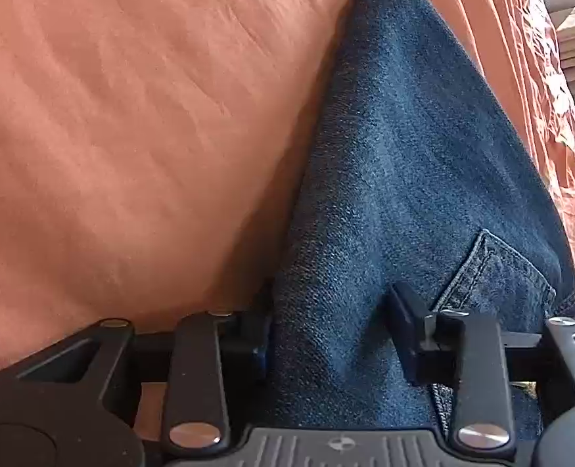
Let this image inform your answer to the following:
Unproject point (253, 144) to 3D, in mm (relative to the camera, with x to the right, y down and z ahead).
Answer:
(-9, -24, 132)

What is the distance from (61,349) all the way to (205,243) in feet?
0.151

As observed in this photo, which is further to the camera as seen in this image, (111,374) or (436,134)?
(436,134)

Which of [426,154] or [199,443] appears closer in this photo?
[199,443]

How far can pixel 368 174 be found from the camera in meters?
0.143

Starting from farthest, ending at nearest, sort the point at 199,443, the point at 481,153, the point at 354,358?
the point at 481,153, the point at 354,358, the point at 199,443

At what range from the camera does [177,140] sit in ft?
0.365

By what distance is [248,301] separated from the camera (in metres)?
0.135

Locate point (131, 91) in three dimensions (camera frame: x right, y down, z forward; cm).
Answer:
(-3.4, -3.0, 10.0)

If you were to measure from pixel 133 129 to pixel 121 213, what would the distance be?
0.018 metres

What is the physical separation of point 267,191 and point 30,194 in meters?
0.070

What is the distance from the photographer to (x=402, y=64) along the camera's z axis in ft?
0.566

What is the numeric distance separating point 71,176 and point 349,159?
8.0 cm

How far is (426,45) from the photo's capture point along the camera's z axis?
184 millimetres

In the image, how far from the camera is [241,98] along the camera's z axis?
0.128 m

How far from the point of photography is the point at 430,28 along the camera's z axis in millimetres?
186

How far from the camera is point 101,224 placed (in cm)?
9.6

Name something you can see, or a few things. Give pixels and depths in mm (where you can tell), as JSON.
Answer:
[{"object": "back pocket", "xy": [497, 276]}, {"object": "orange bed sheet", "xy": [43, 33], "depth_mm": 81}]
